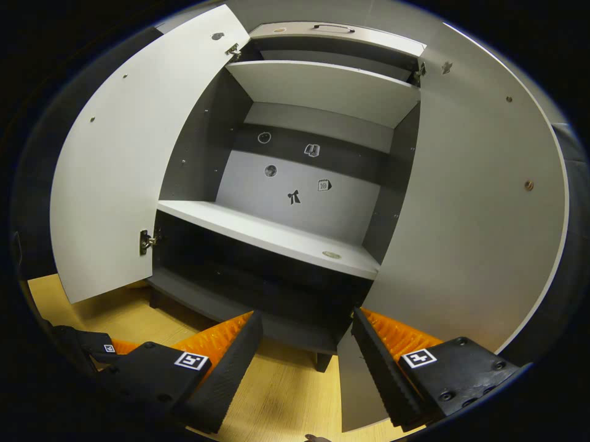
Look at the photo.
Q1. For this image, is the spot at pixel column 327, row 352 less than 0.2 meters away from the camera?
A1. no

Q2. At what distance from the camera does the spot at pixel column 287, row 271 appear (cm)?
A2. 58.4 centimeters or so.

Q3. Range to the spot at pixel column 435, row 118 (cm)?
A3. Maybe 20.1 centimeters.

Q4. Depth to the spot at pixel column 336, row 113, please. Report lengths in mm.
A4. That's 514 millimeters.

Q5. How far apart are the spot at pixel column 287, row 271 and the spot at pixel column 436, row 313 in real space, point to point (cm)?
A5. Somewhere around 48.9 centimeters.

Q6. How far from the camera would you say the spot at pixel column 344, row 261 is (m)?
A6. The depth is 0.323 meters.

